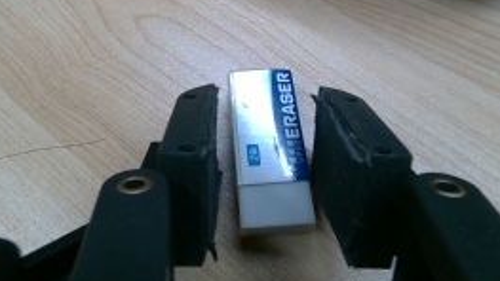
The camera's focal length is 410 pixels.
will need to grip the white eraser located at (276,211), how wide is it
About 1.5 cm across.

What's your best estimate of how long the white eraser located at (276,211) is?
Somewhere around 3.8 cm.

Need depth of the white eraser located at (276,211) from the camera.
Approximately 8.2 cm.

